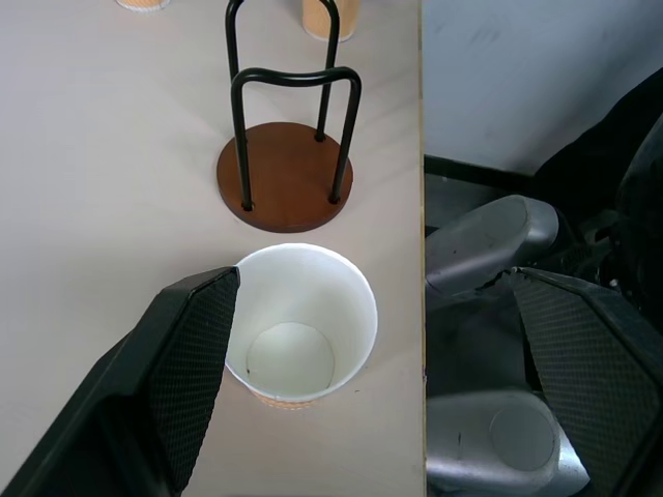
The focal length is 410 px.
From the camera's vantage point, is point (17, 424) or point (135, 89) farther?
point (135, 89)

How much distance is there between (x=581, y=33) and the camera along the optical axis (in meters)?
0.82

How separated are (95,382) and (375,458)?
206 mm

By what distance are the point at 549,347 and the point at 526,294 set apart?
15 mm

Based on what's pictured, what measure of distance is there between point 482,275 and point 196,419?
48.7cm

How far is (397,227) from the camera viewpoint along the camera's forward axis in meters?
0.31

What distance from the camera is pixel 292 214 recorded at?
291mm

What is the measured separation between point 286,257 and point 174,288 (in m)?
0.12

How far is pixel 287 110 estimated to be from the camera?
35.1 centimetres

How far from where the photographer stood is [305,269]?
0.21 meters

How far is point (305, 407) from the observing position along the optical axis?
241mm

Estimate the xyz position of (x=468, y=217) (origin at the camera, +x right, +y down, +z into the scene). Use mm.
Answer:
(171, -42, 511)

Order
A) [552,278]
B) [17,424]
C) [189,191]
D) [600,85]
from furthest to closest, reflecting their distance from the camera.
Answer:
[600,85] > [189,191] > [17,424] > [552,278]

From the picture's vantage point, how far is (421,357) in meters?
0.26

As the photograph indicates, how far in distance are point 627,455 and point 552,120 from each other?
1.11m

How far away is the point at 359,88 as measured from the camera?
216 mm

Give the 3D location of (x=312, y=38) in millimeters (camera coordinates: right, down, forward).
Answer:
(-20, -212, 403)

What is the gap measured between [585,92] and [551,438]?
34.53 inches

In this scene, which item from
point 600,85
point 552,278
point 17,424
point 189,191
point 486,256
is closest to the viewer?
point 552,278

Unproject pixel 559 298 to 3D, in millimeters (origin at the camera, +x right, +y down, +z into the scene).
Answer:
(47, 10, 84)

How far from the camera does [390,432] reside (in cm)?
23.9

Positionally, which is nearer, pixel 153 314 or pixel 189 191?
pixel 153 314

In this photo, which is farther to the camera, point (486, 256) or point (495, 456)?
point (486, 256)
